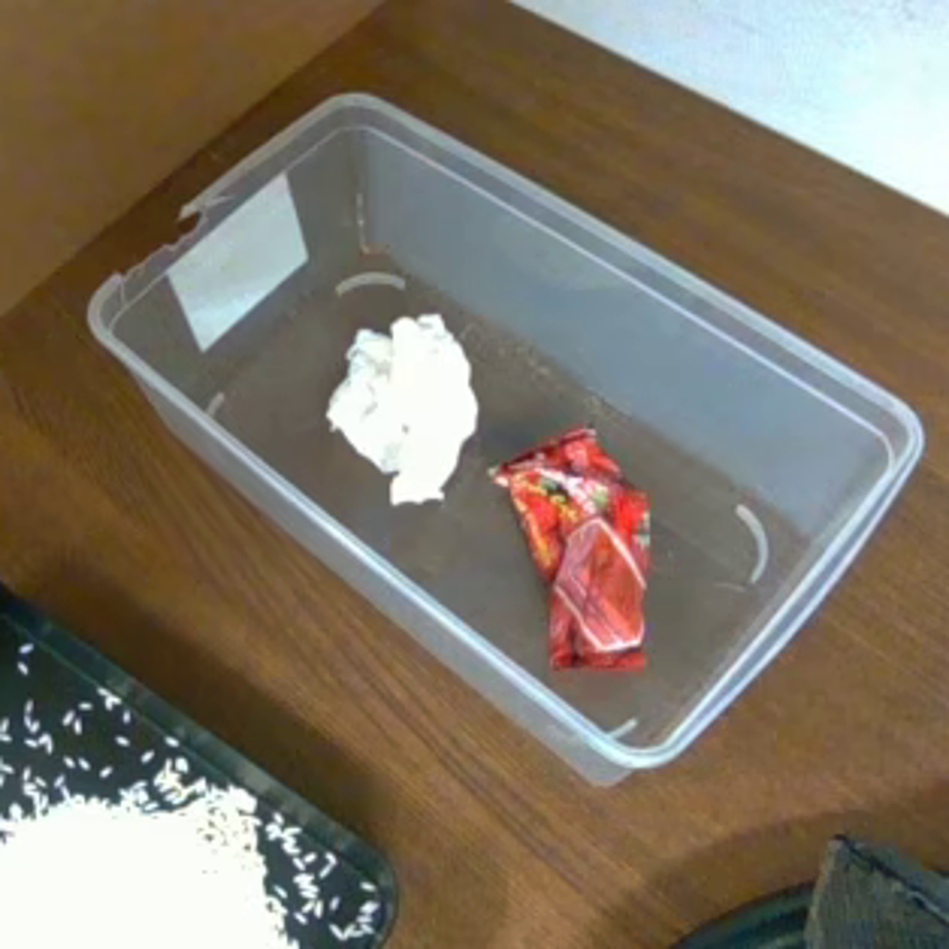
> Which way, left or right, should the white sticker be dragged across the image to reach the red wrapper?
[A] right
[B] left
[A] right
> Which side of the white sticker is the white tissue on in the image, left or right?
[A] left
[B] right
[B] right
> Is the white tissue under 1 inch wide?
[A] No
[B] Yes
[A] No
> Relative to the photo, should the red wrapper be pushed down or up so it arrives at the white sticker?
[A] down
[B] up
[B] up
